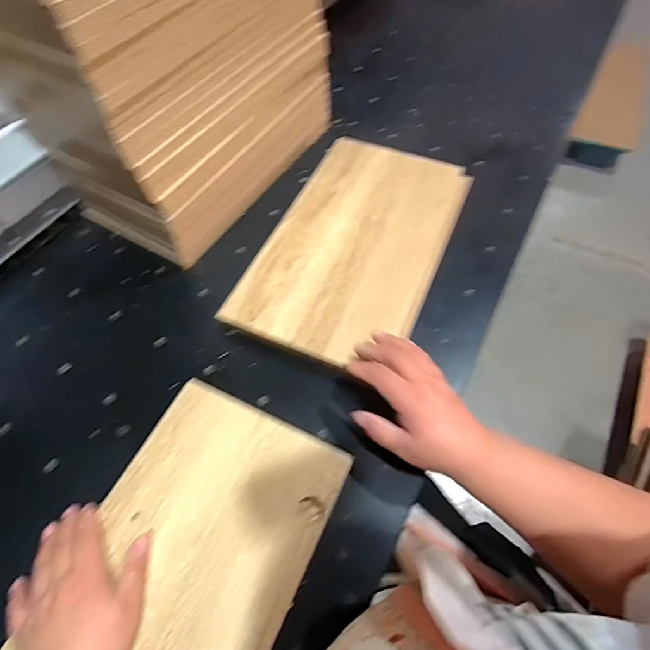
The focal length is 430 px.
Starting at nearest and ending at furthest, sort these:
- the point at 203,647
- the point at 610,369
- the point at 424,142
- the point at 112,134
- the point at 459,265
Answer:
the point at 203,647, the point at 112,134, the point at 459,265, the point at 424,142, the point at 610,369

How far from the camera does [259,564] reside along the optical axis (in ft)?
1.27

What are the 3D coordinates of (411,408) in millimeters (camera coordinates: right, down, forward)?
(75, 71, 372)

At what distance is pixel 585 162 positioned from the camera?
6.481 feet

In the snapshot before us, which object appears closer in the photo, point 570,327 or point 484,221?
point 484,221

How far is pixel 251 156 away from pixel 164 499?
0.44m

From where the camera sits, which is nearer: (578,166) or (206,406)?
(206,406)

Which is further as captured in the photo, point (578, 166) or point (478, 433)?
point (578, 166)

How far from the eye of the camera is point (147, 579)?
38.1 centimetres

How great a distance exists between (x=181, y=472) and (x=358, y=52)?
83.3 centimetres

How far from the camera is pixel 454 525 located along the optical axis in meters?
0.49

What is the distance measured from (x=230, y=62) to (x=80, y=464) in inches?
18.87

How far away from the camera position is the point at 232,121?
0.54m

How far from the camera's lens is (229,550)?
0.39 m

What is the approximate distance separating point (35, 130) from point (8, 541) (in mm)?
463

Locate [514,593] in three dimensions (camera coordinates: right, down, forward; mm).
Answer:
(181, 255, 420)

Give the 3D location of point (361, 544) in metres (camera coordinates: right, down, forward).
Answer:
(0.034, 0.206, 0.412)

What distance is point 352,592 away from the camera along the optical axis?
1.291 feet

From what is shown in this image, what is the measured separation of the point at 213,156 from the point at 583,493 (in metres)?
0.52

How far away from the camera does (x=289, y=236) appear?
555mm

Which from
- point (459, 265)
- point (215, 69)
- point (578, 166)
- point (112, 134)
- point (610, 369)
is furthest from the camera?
point (578, 166)

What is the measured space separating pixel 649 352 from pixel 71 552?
1.57 m

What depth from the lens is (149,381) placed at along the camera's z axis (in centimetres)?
50.1
